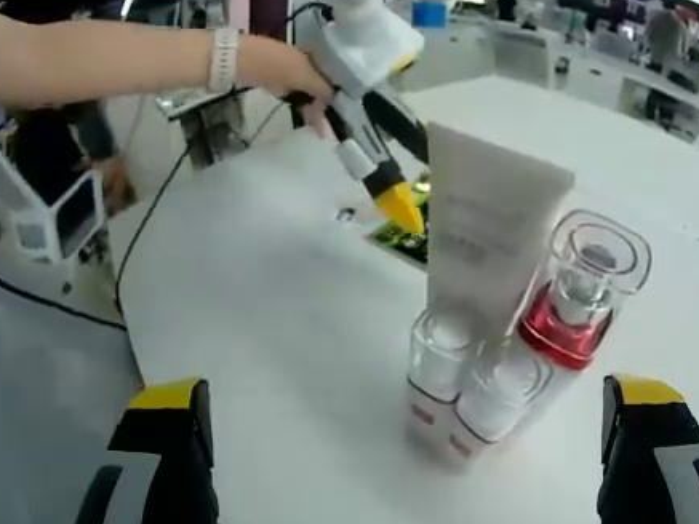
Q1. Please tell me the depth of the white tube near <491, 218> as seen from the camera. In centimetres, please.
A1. 11.9 cm

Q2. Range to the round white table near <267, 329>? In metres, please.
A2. 0.293 m

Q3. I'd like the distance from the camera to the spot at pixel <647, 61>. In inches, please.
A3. 78.4 in

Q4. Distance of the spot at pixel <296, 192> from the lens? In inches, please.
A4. 18.0 in

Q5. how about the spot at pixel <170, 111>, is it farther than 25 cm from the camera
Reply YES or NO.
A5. YES

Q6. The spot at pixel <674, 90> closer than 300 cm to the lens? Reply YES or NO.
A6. YES

